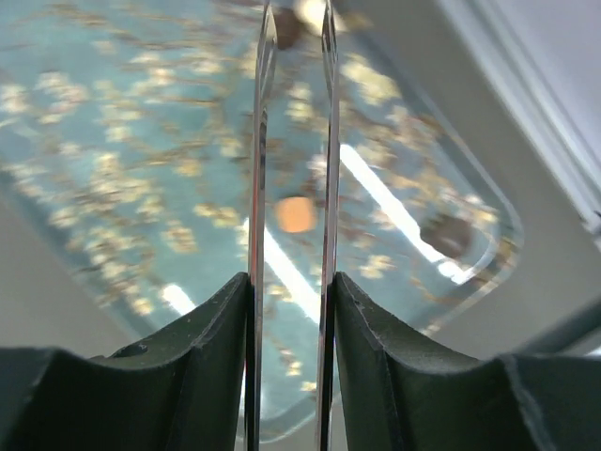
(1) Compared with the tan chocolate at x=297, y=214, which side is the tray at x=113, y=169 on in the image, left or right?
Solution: Left
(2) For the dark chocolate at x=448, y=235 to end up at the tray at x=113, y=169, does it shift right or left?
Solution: Left
